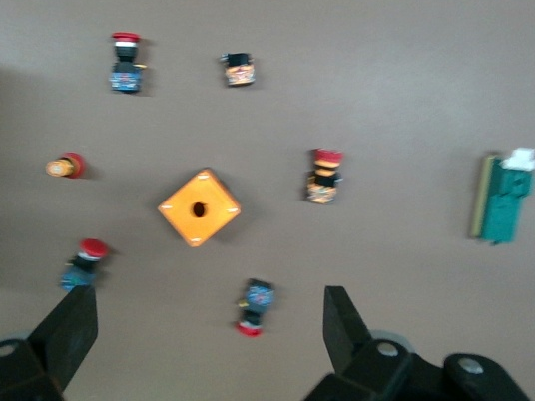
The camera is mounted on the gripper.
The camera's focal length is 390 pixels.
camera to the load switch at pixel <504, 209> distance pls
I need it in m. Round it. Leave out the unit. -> 0.54
